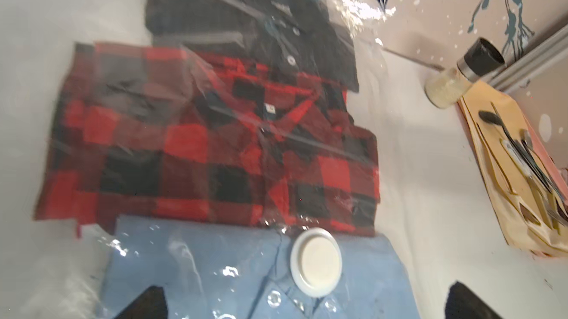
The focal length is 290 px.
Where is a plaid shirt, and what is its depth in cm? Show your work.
Pixel: (186, 136)
Edge pixels: (51, 133), (376, 159)
Size in the image = √((376 − 51)² + (159 − 133)²) = 326 px
Actual size ≈ 32.0 cm
Distance from the camera = focal length × actual size ÷ size in the image = 290 × 32.0 ÷ 326 = 28.5 cm
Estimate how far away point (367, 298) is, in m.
0.272
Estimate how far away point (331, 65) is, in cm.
42.8
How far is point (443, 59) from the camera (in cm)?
72.6
